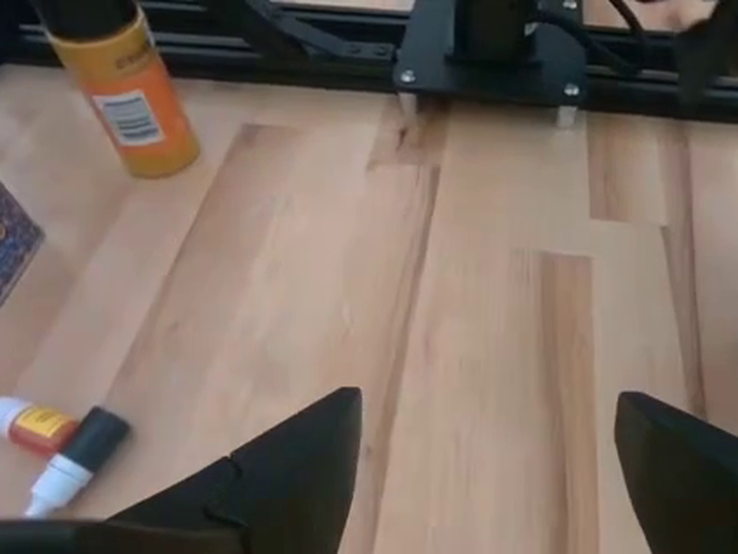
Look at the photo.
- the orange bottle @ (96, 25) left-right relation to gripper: Left.
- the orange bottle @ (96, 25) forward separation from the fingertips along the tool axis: 8.3 inches.
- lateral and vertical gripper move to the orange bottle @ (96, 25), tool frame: Left 7.2 inches, then up 3.6 inches.
